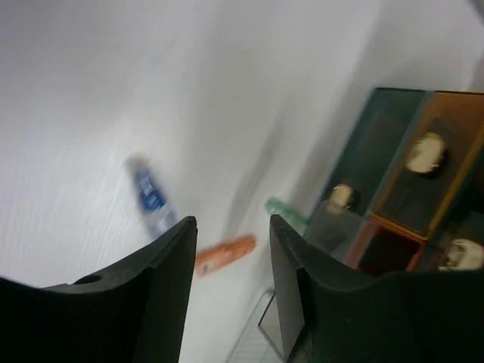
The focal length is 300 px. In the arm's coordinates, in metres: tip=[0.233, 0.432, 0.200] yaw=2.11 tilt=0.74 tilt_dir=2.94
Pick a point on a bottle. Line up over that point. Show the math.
Bottle: pixel (156, 209)
Spot straight below the gripper: (144, 151)
Error right in the picture ≈ 0.005 m
Error up in the picture ≈ -0.062 m
Picture right, in the arm's axes = (cos(yaw), sin(yaw)) = (cos(2.11), sin(2.11)) = (-0.513, 0.858)
Picture up, in the arm's axes = (-sin(yaw), cos(yaw)) = (-0.858, -0.513)
Move = error right × picture right + error up × picture up = 0.005 × (-0.513, 0.858) + (-0.062) × (-0.858, -0.513) = (0.051, 0.036) m
New position = tip + move = (0.233, 0.432) + (0.051, 0.036) = (0.284, 0.468) m
Length of the move = √(0.051² + 0.036²) = 0.062 m
Already lined up (within 0.02 m)? 0.062 ≥ 0.02, so no
